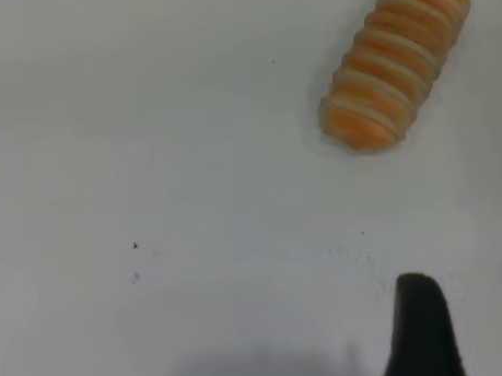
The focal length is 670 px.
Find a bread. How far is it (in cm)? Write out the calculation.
Position in the image: (396, 58)
Endpoints: (356, 36), (435, 79)
Span in pixels = √((435 - 356)² + (79 - 36)²) = 90 px
True span ≈ 6.3 cm
Distance from the camera = focal length · true span / span in pixels = 670 · 6.3 / 90 = 46.9 cm
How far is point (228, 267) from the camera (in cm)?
44.9
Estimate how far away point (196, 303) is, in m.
0.44
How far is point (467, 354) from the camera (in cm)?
43.4
